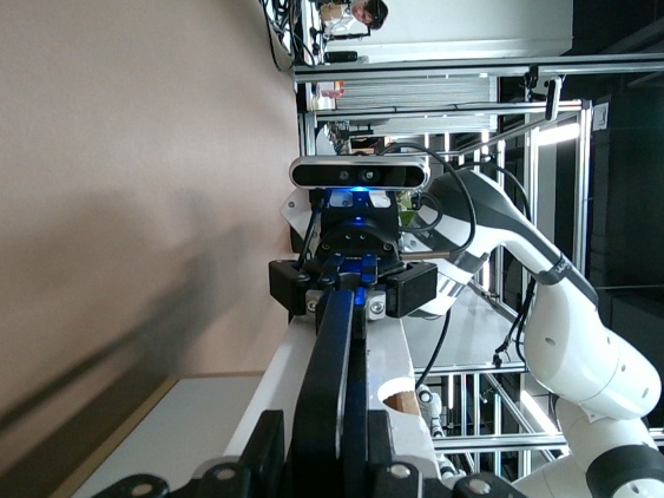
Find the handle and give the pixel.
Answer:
(330, 364)

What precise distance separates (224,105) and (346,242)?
0.373 metres

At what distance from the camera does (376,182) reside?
1.174 ft

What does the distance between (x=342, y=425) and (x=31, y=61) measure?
252 millimetres

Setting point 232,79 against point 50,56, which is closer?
point 50,56

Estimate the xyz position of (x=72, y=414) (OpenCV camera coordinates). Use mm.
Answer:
(-151, 97, 268)

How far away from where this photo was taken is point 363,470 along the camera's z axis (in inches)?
5.01

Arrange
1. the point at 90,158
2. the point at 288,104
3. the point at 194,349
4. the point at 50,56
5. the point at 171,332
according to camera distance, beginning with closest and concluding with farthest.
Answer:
the point at 50,56, the point at 90,158, the point at 171,332, the point at 194,349, the point at 288,104

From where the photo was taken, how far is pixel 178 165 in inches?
17.79

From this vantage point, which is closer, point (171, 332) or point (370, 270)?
point (370, 270)

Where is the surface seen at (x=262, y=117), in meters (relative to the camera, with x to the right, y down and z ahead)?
(-0.131, -0.248, 0.876)

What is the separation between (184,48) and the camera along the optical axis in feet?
1.593

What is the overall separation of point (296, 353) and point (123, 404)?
0.153 meters

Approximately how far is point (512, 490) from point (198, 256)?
1.424ft

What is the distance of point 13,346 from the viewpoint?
0.747 ft

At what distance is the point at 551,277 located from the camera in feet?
1.778

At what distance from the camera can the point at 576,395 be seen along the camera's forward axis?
1.875 feet

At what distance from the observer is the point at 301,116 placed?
1754 millimetres
